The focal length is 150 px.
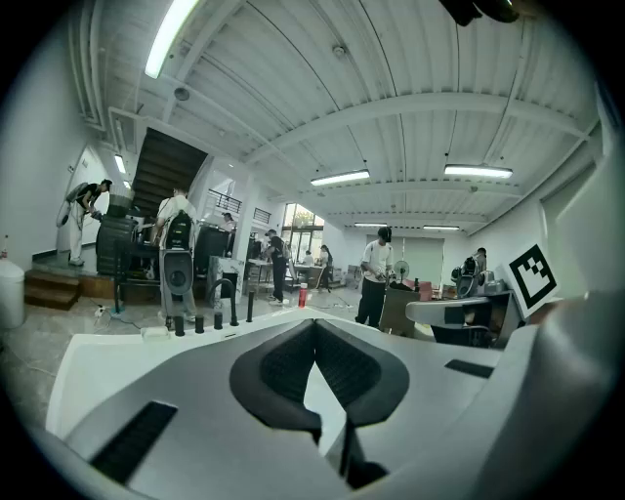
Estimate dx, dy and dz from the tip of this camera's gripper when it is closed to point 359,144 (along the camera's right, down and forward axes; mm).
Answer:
(1011, -2353, 2801)

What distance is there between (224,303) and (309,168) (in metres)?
4.293

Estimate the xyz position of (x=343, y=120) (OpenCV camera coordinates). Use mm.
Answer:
(492, -2170, 2107)

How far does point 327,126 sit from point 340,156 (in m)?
1.259

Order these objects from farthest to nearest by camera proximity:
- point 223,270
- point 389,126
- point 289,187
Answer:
point 289,187, point 223,270, point 389,126

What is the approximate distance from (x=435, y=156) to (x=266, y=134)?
4031 millimetres

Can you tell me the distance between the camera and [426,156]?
9.006 ft

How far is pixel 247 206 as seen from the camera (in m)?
3.913

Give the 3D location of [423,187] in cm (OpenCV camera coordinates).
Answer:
(323.6, -170.6, 368.6)

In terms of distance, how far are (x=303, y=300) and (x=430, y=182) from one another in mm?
4736

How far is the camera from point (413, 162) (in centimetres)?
307.7

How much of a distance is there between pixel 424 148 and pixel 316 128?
7.970 feet

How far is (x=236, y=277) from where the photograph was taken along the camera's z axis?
3182 mm

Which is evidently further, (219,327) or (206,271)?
(206,271)

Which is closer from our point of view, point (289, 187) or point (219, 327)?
point (219, 327)

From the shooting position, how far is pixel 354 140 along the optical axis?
111.16 inches

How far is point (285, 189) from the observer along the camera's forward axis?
5.245m

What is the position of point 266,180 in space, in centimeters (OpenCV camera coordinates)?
(-156.9, -208.5, 440.4)

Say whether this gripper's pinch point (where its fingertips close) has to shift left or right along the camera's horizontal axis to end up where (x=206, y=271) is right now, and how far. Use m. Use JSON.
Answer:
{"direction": "left", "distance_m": 2.798}

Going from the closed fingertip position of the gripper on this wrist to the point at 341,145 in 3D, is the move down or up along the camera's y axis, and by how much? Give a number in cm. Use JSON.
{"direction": "up", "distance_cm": 237.9}

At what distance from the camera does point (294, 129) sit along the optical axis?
2.686m

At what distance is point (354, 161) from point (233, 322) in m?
4.176

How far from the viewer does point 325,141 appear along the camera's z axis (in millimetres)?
2991

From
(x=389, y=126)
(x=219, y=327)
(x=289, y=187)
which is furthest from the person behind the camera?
(x=289, y=187)

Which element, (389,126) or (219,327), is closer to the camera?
(219,327)

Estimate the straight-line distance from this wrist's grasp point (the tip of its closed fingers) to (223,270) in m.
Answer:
3.475

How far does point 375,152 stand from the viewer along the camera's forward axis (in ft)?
10.115
